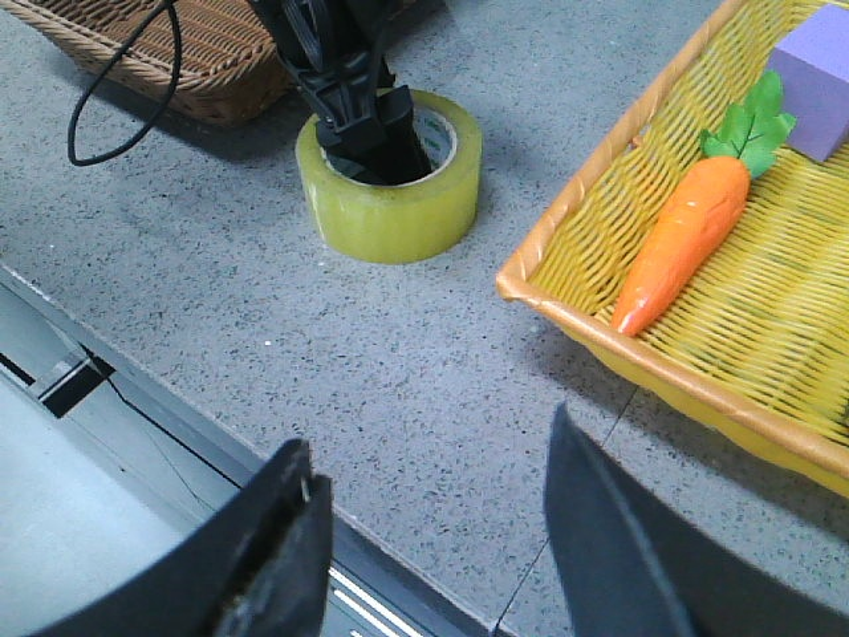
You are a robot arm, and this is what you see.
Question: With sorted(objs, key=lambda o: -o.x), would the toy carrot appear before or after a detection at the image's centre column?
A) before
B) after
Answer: A

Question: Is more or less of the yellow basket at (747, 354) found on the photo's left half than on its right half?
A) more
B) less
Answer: B

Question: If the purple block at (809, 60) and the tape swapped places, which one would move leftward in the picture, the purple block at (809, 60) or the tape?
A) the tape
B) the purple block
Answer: B

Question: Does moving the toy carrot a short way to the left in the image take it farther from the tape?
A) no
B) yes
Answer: A

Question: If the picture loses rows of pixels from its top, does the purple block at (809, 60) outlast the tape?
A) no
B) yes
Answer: A

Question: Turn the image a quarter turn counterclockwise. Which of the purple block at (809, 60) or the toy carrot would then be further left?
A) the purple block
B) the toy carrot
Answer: A

